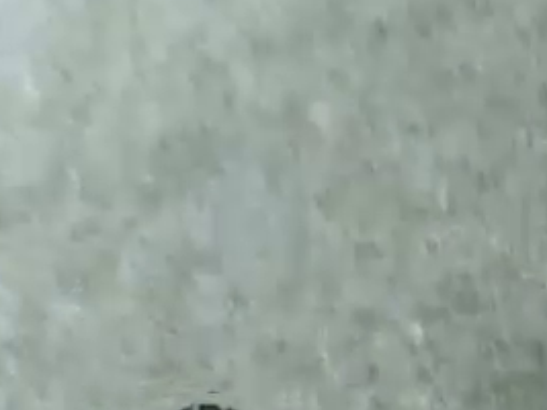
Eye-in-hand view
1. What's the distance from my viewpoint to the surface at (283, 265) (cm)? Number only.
22
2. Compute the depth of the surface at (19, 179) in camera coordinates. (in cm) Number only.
27
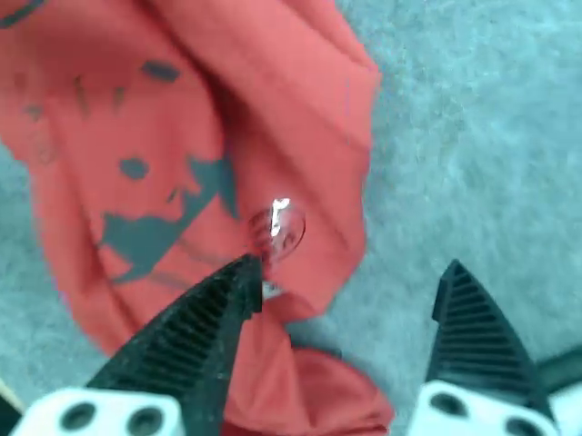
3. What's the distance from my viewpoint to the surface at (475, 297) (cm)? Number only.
11
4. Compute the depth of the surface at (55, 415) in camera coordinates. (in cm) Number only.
7
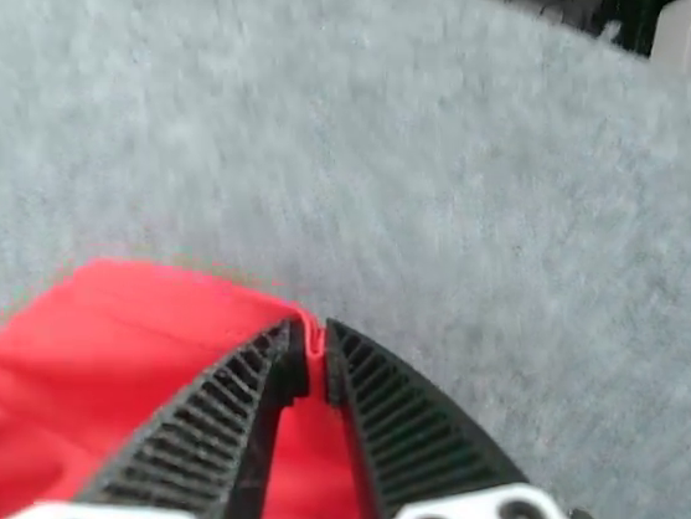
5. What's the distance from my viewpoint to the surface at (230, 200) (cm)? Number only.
21
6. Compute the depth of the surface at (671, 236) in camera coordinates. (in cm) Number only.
22
